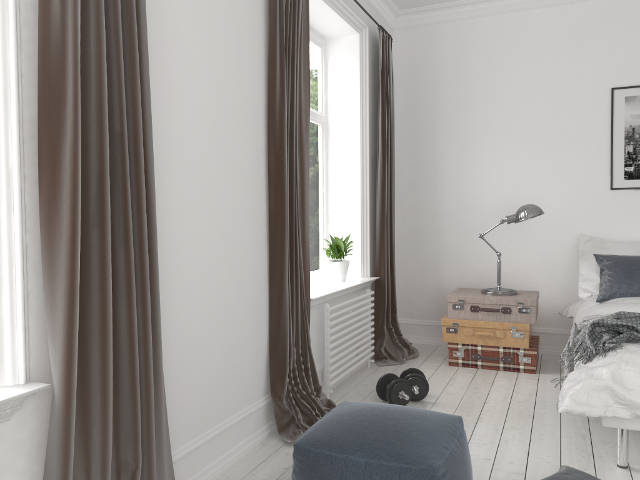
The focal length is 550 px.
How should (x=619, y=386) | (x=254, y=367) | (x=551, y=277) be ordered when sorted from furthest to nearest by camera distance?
1. (x=551, y=277)
2. (x=254, y=367)
3. (x=619, y=386)

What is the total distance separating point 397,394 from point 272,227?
1297 mm

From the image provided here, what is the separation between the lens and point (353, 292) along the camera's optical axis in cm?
413

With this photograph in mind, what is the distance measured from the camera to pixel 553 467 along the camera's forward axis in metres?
2.54

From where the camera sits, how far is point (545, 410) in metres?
3.30

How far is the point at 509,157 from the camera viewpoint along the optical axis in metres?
4.75

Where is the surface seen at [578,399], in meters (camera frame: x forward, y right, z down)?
(2.41, 1.12, 0.69)

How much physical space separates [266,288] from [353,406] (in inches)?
37.2

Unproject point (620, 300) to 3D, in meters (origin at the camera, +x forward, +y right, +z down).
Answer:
(3.78, 2.05, 0.42)

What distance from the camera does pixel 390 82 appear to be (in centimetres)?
464

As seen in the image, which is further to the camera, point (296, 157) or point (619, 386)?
point (296, 157)

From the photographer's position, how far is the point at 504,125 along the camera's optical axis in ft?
15.6

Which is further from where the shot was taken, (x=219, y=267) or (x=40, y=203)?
(x=219, y=267)

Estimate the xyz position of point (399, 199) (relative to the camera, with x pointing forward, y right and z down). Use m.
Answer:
(5.15, 0.74, -0.38)

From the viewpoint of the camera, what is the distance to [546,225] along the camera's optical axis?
465cm

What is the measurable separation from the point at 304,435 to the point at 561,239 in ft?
11.2

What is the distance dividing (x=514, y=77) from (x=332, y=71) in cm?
156

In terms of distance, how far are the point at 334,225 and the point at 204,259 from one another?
220cm

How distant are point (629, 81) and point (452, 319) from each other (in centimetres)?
235

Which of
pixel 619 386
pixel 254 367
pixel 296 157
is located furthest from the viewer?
pixel 296 157

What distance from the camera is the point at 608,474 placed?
247 cm

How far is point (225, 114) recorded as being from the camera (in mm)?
2576
